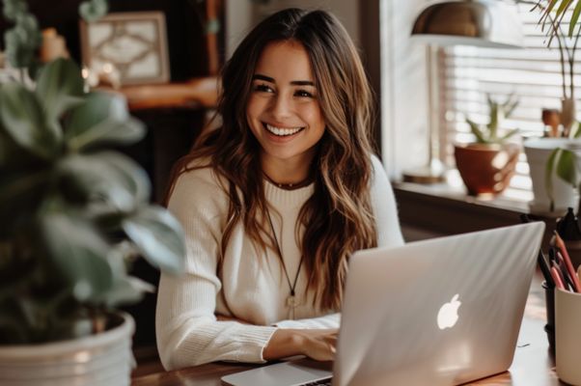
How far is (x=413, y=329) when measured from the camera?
145cm

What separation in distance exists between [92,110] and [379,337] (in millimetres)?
608

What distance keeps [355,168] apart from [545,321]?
1.91 feet

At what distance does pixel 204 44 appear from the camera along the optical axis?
4.03 meters

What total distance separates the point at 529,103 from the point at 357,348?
6.41 ft

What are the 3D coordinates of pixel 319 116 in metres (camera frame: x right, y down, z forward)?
(0.07, -0.17, 2.15)

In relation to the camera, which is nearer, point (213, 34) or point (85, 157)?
point (85, 157)

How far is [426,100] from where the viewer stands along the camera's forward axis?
354cm

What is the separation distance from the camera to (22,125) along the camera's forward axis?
0.97 metres

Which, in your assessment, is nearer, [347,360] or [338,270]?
[347,360]

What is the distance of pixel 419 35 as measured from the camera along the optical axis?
9.11 ft

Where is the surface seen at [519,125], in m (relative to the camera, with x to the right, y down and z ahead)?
(0.76, -0.22, 3.20)

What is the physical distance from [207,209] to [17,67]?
1.68 metres

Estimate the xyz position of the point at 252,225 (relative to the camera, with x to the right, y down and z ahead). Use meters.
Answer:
(-0.08, 0.07, 2.13)

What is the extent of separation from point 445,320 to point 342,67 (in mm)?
848

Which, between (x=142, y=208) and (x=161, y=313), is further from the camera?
(x=161, y=313)

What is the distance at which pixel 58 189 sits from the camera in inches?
37.7

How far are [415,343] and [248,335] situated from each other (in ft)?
1.38

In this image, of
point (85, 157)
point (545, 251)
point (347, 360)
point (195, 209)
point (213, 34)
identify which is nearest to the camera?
point (85, 157)

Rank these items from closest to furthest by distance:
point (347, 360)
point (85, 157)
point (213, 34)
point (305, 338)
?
point (85, 157), point (347, 360), point (305, 338), point (213, 34)

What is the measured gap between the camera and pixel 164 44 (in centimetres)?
404

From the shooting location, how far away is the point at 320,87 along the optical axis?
2113 millimetres

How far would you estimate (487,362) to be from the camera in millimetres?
1599
